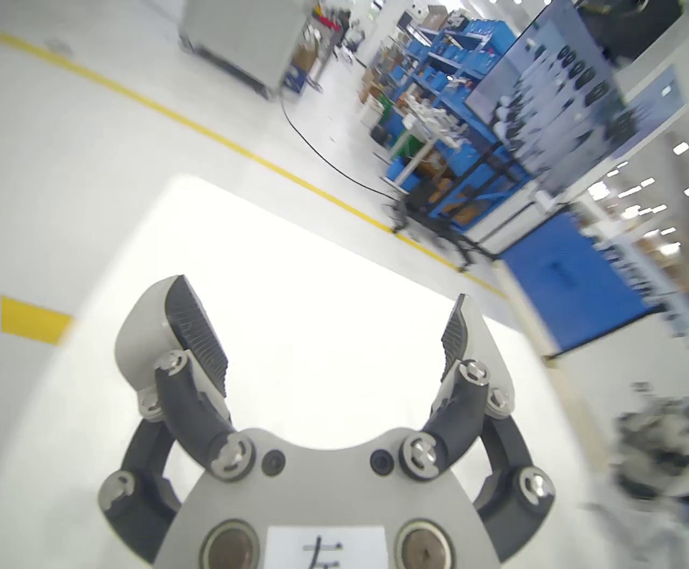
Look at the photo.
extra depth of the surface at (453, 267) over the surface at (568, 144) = 0.84m
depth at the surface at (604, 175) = 2.63m
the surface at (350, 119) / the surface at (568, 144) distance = 2.84m
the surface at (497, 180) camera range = 2.61m
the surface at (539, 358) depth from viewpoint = 2.65m
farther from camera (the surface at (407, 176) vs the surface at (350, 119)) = the surface at (350, 119)
